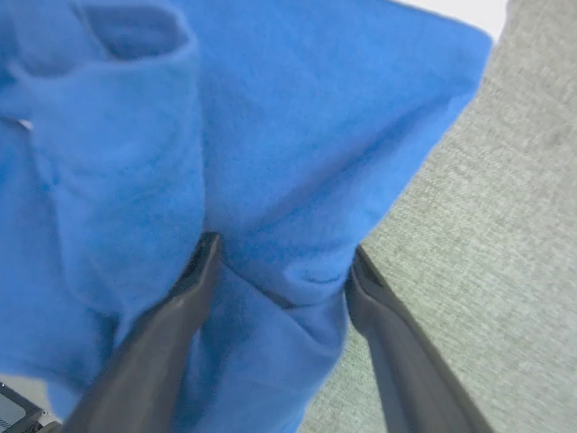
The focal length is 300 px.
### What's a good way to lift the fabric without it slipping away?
Pinch a raised fold firmly and lift it slowly.

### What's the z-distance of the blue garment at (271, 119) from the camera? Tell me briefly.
Roughly 9.1 cm from the viewpoint.

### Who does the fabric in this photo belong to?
The photo can't tell.

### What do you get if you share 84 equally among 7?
Each share is 12.

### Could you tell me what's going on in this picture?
Two dark gripper fingers are closing on a fold of blue fabric that lies bunched up on a greyish surface.

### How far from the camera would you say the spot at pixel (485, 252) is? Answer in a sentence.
The depth is 10.2 cm.

